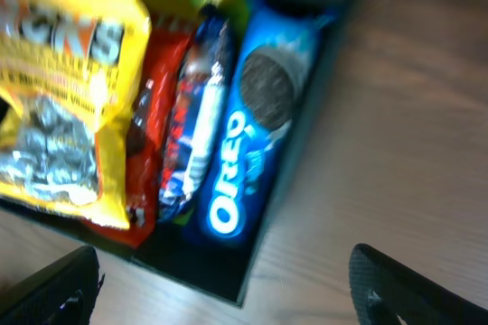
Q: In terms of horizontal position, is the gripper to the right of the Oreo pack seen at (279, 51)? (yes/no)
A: No.
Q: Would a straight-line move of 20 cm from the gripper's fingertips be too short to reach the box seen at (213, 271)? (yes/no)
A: No.
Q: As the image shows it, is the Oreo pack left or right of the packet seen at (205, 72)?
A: Right.
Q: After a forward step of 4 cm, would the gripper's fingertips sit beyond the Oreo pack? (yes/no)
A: No.
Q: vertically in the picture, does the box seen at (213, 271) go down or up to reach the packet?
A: Up.
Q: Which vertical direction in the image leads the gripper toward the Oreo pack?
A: Up.
